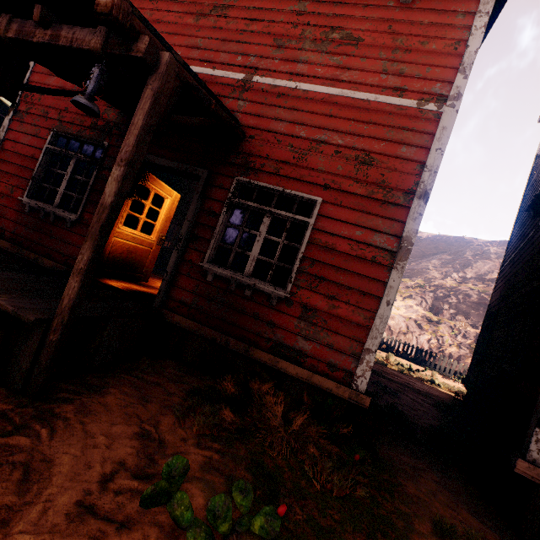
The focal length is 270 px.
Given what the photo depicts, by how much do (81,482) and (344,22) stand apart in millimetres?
6266

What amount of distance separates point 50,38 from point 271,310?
12.3 feet

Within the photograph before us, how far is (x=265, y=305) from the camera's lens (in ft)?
12.8

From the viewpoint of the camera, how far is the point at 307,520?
2082 millimetres

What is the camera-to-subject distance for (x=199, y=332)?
156 inches

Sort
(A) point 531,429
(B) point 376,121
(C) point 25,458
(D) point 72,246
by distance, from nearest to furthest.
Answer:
(C) point 25,458, (A) point 531,429, (B) point 376,121, (D) point 72,246

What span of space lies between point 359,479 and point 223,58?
6.30 metres

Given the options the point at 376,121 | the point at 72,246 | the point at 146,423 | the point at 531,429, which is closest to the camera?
the point at 146,423

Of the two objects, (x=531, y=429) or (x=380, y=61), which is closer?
(x=531, y=429)

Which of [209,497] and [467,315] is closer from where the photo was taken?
[209,497]

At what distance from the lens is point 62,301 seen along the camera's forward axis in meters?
2.43

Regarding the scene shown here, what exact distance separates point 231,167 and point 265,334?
8.73ft

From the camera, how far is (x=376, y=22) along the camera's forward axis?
4.09m

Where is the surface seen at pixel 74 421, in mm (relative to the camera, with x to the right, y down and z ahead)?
(-1616, 1253, 2234)

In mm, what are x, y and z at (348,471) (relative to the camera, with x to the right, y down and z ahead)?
(834, 2150, 2885)

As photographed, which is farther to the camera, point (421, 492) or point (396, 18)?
point (396, 18)

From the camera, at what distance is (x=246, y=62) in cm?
449

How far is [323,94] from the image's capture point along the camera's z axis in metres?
4.13

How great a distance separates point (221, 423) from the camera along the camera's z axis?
2.72 meters

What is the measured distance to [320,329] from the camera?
371 cm

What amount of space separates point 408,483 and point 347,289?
231 centimetres

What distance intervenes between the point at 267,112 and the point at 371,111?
61.8 inches

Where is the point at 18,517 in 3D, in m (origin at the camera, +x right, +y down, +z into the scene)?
(-1.39, 1.37, 1.49)
